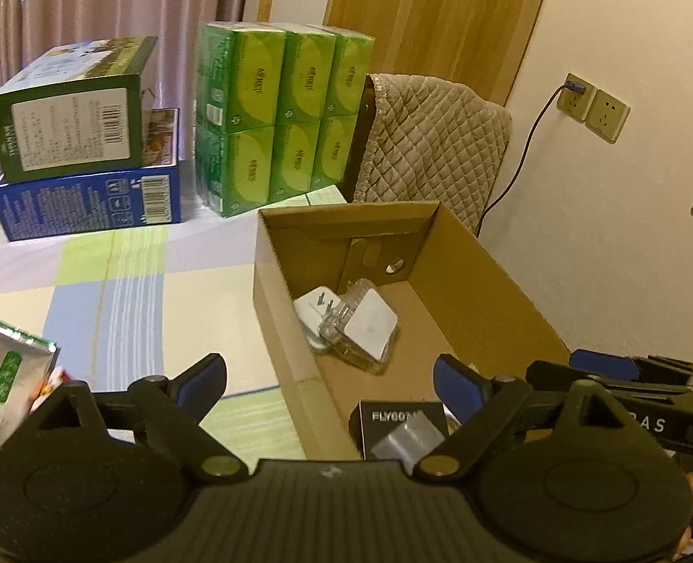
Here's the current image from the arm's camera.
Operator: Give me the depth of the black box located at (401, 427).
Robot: Roughly 27.0 cm from the viewpoint.
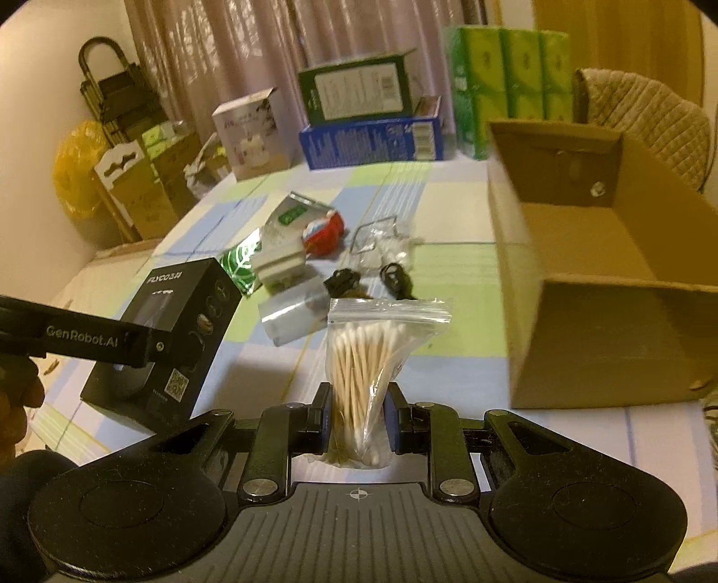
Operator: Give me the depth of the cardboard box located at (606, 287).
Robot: Roughly 14.0 cm from the viewpoint.
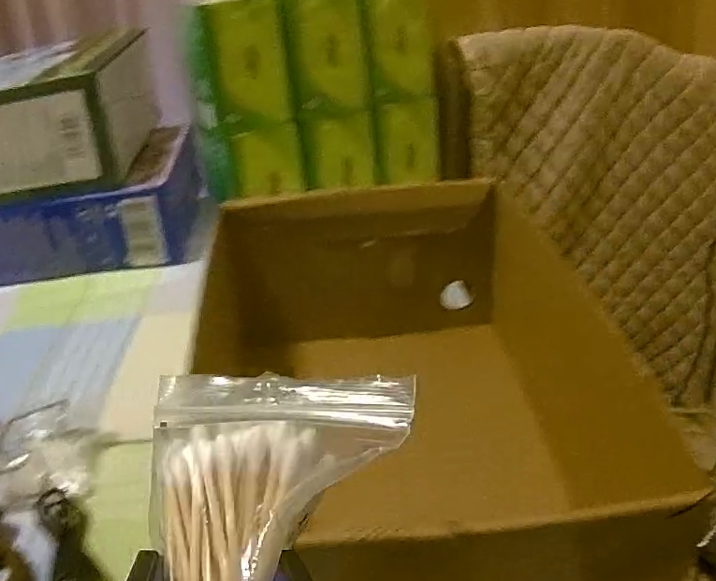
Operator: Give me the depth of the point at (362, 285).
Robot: Roughly 55.9 cm from the viewpoint.
